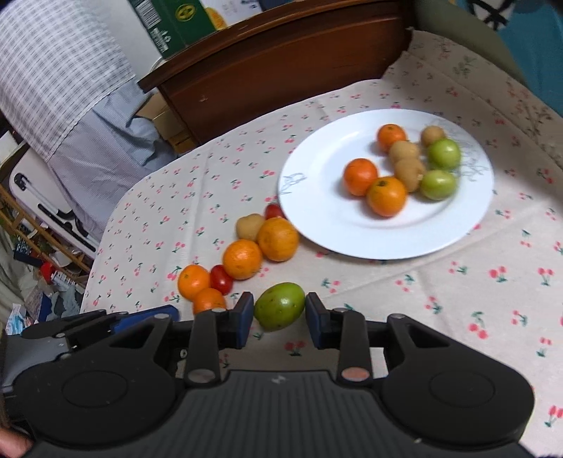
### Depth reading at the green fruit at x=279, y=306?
5.5 in

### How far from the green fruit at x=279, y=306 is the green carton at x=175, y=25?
16.9 in

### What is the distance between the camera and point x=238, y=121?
17.5 in

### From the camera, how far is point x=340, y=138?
10.8 in

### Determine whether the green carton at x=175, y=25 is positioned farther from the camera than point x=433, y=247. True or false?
true

